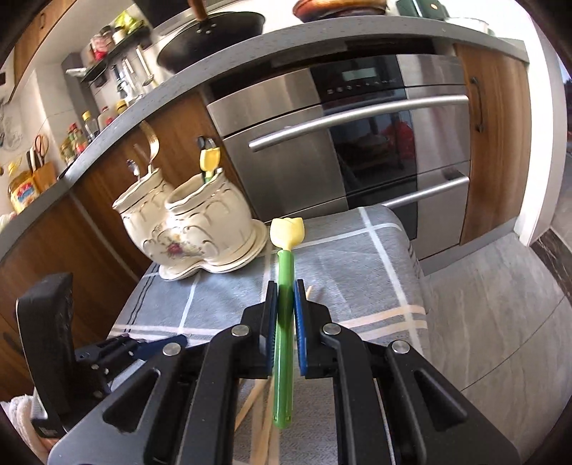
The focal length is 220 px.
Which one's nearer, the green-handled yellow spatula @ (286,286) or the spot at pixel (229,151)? The green-handled yellow spatula @ (286,286)
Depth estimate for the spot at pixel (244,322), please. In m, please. About 0.088 m
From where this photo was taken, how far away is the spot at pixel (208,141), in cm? About 38.6 cm
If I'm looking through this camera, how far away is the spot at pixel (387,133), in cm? About 39.0 cm
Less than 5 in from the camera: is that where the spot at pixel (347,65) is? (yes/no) No
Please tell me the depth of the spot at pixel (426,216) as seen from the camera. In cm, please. About 51.6 cm
